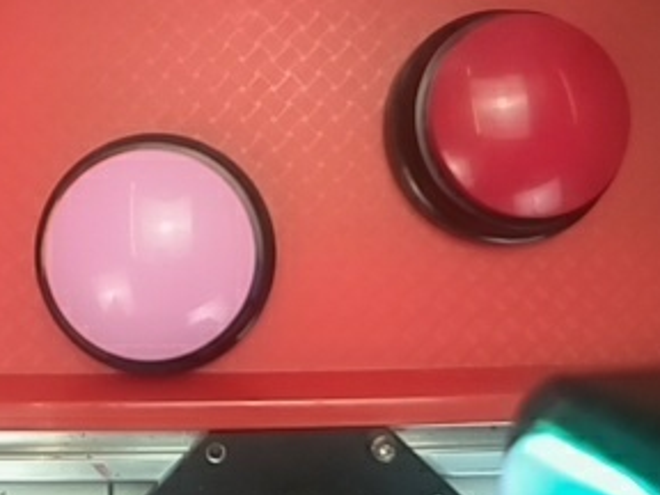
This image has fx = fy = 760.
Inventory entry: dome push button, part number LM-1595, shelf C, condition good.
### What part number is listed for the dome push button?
The part number listed for the dome push button is LM-1595.

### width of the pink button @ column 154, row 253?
About 8.0 cm.

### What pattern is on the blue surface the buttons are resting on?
The surface under the buttons is red, not blue, and it has a faint woven-looking texture.

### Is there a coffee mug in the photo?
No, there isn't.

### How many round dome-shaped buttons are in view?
Two buttons.

